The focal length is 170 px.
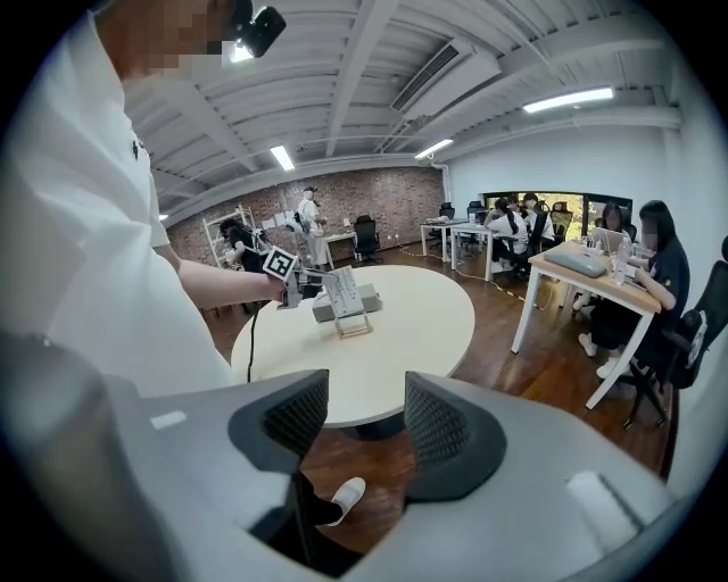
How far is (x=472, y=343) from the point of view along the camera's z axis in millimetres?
1249

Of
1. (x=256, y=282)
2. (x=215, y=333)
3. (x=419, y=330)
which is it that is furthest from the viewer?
(x=215, y=333)

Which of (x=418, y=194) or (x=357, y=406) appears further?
(x=418, y=194)

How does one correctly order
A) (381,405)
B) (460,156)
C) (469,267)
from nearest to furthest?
(381,405), (469,267), (460,156)

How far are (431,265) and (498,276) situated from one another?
1.168 metres

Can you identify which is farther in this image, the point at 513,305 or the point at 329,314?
the point at 513,305

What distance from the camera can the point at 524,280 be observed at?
1.920m

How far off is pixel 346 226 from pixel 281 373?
4158mm

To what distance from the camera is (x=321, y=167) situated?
139.31 inches

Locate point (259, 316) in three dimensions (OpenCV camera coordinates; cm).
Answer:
(-50.2, 12.9, 73.3)

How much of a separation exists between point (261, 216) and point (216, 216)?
1.268m

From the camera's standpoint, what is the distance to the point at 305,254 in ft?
13.502

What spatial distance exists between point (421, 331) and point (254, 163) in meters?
4.404

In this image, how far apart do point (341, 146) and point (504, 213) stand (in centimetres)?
353.8

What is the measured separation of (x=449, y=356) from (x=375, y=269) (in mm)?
747

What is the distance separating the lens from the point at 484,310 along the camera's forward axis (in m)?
1.588

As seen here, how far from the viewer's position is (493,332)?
1303 mm

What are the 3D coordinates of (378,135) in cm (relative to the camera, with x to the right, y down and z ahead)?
(20.7, -275.0, 248.8)

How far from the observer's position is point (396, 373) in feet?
1.193

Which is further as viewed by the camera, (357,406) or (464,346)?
(464,346)

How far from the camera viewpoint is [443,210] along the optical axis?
3606 millimetres

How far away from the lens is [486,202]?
133.85 inches

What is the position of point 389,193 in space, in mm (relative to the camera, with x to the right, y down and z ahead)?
(604, -2521, 4197)
